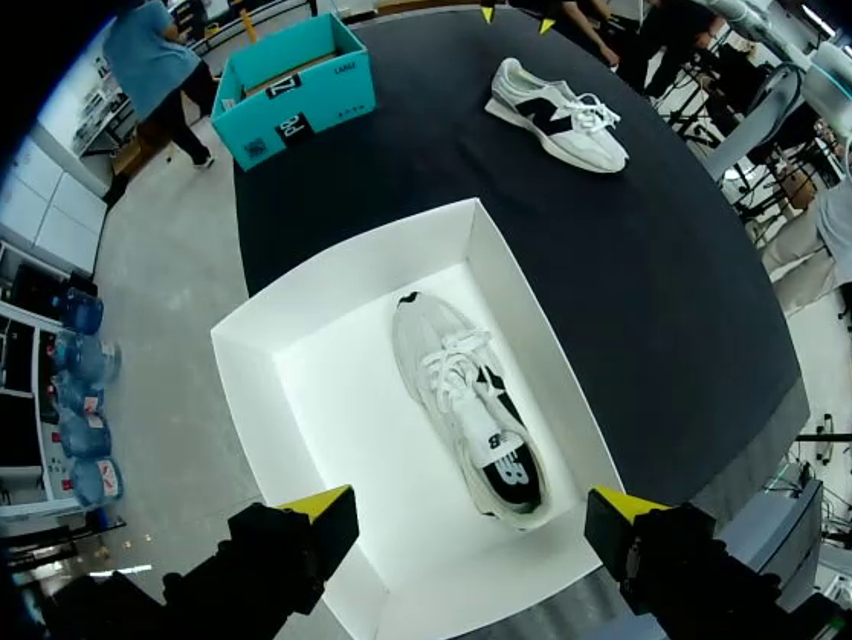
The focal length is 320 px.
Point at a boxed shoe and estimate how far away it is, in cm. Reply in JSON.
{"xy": [469, 407], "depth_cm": 31.3}
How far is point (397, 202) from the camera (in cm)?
43.1
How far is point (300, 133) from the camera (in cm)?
41.5
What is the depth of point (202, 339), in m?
1.102
